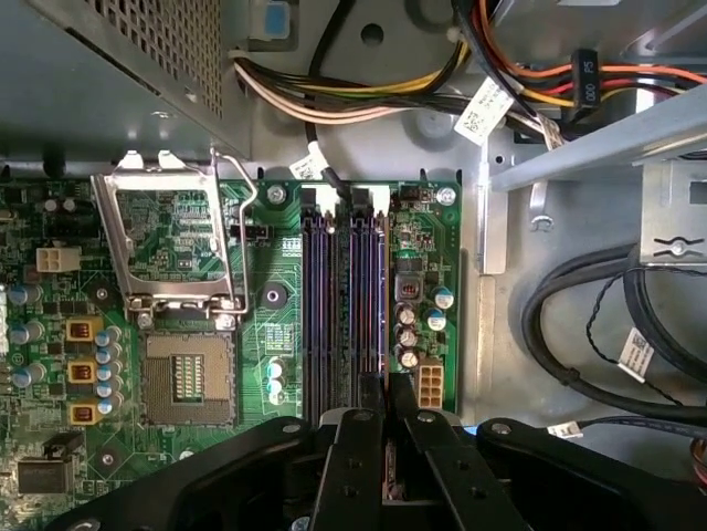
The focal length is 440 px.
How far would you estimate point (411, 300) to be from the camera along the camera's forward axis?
0.598ft

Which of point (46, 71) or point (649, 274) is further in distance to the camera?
point (649, 274)

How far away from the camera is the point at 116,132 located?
137 millimetres

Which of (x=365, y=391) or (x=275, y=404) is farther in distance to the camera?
(x=275, y=404)

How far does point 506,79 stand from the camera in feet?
0.49

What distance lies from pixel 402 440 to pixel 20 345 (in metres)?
0.18

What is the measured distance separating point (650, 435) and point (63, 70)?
0.848 ft

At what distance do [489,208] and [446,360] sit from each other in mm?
69

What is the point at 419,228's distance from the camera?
187 mm

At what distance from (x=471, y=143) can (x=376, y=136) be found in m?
0.04

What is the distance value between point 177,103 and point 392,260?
0.10 m

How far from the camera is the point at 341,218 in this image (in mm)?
179

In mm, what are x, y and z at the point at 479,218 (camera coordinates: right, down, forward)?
(56, -23, 195)

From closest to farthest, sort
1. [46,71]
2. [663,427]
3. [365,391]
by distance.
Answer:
[46,71], [365,391], [663,427]

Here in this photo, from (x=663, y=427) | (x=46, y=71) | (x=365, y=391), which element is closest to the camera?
(x=46, y=71)

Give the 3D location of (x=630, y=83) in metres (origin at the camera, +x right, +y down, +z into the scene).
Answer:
(0.105, -0.071, 0.165)

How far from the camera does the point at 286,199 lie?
0.609 ft

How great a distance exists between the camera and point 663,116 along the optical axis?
8.2 centimetres

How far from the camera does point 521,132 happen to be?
0.595 feet

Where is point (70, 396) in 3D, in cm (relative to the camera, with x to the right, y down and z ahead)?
(-12.6, 5.6, 19.1)

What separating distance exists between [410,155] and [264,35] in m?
0.08

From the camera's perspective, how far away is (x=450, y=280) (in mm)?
189
